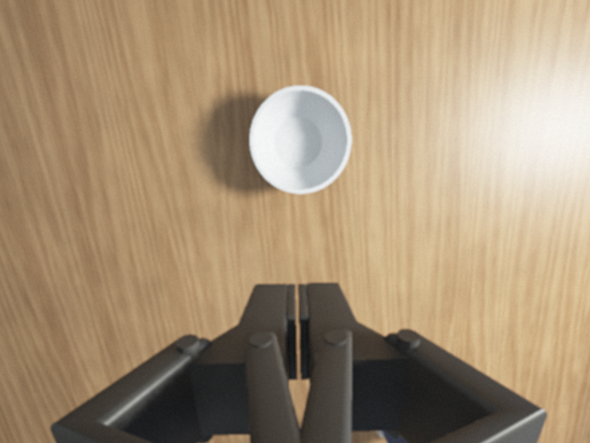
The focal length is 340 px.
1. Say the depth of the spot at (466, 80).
0.339 m.
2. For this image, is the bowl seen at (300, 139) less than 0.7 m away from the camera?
Yep.
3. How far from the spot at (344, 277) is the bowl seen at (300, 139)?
0.154 m.
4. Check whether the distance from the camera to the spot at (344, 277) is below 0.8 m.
Yep.
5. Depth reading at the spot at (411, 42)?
0.328 m.
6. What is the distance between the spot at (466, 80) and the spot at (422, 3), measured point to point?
0.080 m.
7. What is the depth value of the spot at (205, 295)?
0.361 m.
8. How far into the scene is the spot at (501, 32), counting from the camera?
0.333 m.
